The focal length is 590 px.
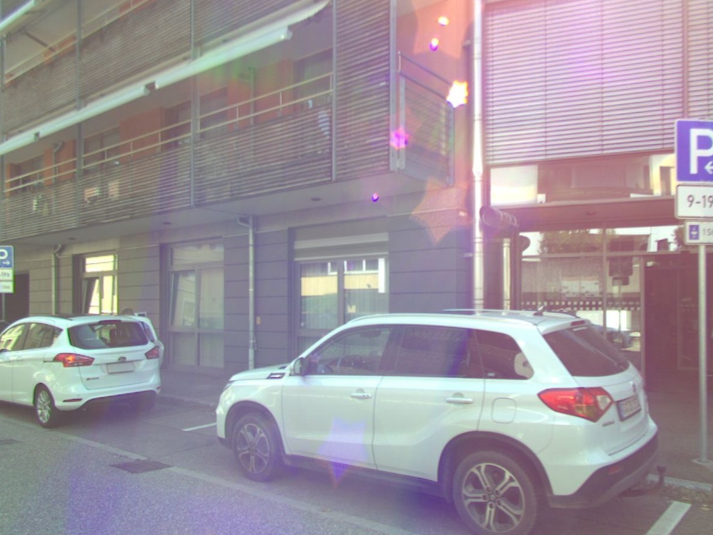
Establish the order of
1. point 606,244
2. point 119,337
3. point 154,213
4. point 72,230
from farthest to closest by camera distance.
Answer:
point 72,230 → point 606,244 → point 154,213 → point 119,337

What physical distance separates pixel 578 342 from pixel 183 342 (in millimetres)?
11479

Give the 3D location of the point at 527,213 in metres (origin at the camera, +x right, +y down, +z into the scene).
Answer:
(2.80, -0.85, 10.01)

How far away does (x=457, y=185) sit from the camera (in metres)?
9.39

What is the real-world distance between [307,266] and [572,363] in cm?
763

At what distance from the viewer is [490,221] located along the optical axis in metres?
9.12

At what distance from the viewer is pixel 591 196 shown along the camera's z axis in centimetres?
930

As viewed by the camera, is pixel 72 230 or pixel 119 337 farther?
pixel 72 230

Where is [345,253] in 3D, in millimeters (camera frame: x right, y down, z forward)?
(-208, -241, 10766)

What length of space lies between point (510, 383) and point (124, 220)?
10024mm

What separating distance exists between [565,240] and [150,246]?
9427 mm

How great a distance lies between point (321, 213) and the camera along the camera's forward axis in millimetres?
10990

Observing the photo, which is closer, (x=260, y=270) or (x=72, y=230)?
(x=260, y=270)

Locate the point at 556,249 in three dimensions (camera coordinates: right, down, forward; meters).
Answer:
(4.27, -0.37, 13.01)

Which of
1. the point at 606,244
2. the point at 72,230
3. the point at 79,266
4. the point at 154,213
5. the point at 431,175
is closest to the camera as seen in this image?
the point at 431,175

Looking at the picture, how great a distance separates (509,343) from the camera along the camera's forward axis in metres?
4.42

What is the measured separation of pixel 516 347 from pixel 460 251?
5055 millimetres

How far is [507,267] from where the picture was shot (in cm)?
1001

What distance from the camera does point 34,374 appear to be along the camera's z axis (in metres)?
8.28

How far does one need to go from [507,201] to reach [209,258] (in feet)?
23.5

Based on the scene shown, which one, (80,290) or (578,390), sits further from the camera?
(80,290)

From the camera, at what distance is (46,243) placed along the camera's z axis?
15.7 meters

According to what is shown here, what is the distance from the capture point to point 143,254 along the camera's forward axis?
14.4 metres
